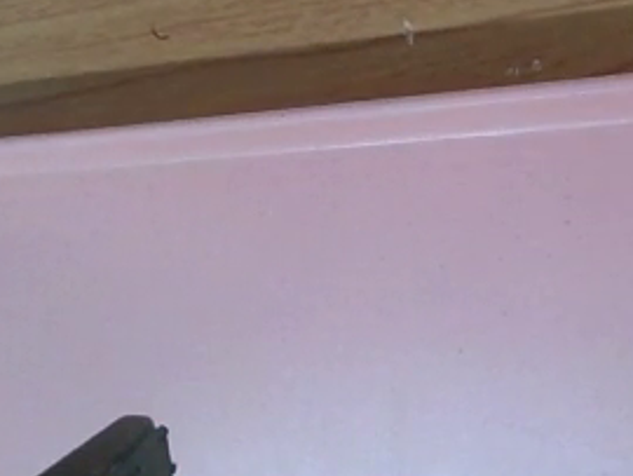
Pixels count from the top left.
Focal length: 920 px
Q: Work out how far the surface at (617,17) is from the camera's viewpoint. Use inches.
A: 6.2 inches.
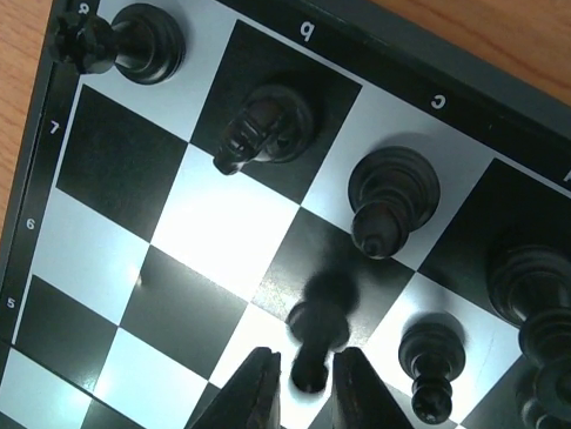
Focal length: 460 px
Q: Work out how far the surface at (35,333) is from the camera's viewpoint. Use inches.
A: 6.0 inches.
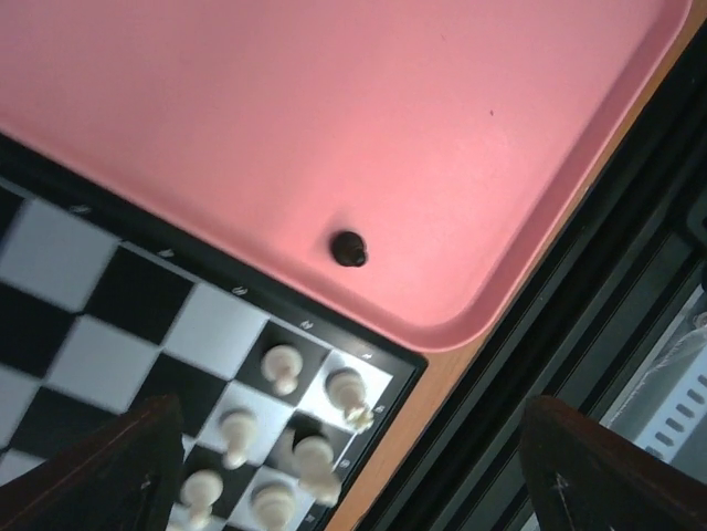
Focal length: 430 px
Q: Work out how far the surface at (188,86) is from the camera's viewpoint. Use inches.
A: 6.5 inches.
